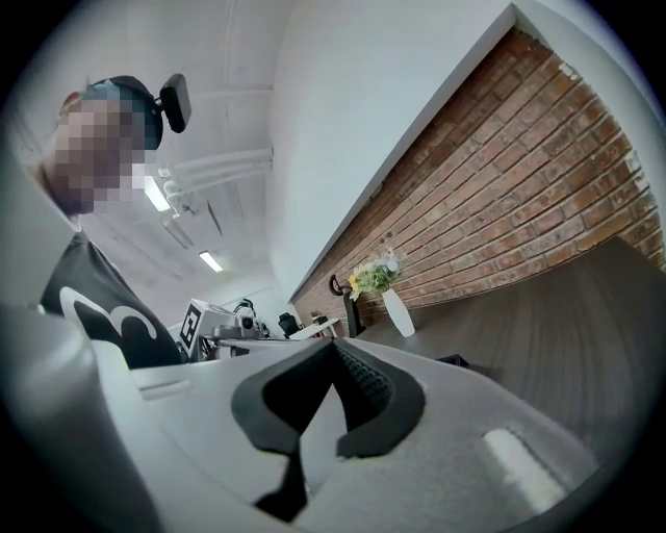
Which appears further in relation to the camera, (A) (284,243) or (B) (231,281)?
(B) (231,281)

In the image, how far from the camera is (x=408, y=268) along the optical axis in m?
0.793

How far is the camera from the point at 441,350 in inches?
14.75

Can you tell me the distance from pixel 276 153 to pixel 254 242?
2.684 m

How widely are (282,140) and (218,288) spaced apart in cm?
426.5

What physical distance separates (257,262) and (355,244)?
4169 mm

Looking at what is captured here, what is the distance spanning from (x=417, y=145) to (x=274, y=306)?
450.9cm

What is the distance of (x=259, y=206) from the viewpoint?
105.39 inches

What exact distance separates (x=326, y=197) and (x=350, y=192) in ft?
0.835

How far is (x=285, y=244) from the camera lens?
2272mm

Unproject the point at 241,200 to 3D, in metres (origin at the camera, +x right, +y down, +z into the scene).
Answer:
(-1.572, -1.062, 2.337)

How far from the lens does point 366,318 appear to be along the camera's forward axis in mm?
1300

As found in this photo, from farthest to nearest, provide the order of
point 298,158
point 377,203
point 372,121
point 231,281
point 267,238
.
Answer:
point 231,281 → point 267,238 → point 298,158 → point 377,203 → point 372,121

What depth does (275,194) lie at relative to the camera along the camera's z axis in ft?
6.309

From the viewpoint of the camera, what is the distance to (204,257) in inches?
110.13

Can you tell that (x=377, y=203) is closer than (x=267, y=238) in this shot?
Yes

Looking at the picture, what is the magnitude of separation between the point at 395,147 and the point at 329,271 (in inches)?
50.85

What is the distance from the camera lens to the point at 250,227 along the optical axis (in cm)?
308.3

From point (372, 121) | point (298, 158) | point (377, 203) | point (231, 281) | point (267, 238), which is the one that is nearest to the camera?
point (372, 121)

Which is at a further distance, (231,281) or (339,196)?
(231,281)

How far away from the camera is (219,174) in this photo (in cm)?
138.4

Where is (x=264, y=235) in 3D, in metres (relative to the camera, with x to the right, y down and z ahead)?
(-1.706, -0.666, 3.620)

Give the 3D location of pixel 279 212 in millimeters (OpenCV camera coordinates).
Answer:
(-757, -687, 2031)
